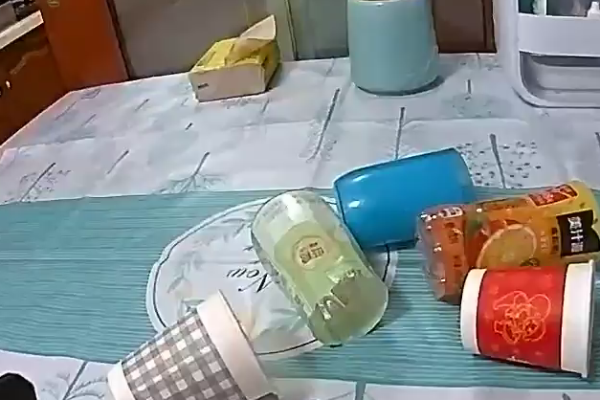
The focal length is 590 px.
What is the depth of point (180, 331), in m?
0.329
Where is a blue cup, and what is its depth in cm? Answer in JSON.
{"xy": [380, 199], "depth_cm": 43.6}
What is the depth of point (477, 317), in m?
0.336
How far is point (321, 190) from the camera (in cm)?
54.6
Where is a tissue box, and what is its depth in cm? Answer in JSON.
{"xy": [236, 65], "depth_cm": 73.3}
